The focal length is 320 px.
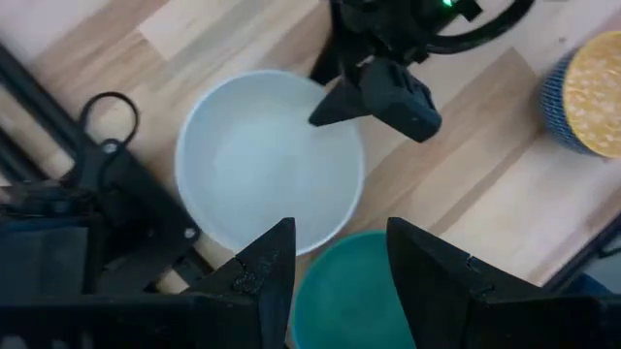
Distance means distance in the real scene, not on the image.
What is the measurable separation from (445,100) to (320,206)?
0.617 ft

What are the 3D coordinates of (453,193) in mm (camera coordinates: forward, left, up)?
(354, -159, -18)

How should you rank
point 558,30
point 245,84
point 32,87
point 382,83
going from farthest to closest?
point 558,30 → point 32,87 → point 245,84 → point 382,83

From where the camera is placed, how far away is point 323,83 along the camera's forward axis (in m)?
0.31

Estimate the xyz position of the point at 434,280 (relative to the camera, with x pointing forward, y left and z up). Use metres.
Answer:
(0.073, -0.028, -0.024)

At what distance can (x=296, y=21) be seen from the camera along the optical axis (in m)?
0.33

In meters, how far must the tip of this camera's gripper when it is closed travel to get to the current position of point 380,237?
0.23

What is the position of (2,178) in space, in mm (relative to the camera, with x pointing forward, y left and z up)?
(297, 296, -1)

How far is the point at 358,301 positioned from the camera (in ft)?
1.13

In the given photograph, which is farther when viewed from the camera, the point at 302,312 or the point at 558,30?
the point at 558,30

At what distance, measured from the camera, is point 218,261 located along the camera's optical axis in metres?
0.33

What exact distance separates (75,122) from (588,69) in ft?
1.66

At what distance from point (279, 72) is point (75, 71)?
214mm

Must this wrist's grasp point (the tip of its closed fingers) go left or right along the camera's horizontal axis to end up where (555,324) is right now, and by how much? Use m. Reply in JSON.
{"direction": "right", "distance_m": 0.022}

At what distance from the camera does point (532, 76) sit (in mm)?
355

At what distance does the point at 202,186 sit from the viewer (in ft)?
0.91

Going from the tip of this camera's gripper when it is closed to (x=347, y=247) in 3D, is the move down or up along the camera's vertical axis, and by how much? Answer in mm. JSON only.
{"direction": "down", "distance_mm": 55}

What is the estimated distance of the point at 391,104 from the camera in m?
0.19

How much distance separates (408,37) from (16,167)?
364mm

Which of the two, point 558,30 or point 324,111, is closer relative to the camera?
point 324,111

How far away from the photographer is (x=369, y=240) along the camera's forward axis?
330 millimetres

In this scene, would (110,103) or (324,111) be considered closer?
(324,111)

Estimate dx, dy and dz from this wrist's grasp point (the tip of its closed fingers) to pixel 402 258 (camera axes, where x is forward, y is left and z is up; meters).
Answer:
(-0.019, -0.016, -0.004)

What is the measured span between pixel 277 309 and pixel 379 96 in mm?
148

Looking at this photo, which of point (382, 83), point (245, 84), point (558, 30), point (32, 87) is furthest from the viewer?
point (558, 30)

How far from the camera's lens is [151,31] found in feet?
1.03

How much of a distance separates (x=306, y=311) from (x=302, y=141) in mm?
171
